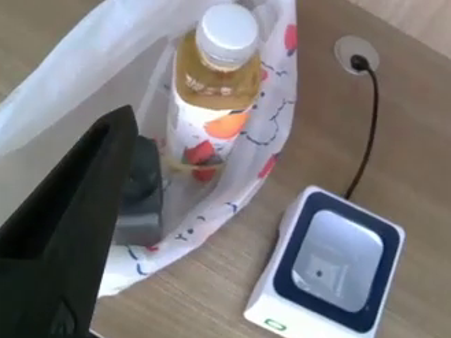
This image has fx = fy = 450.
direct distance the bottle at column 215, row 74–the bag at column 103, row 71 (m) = 0.125
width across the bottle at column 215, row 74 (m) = 0.061
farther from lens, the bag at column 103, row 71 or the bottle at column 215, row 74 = bag
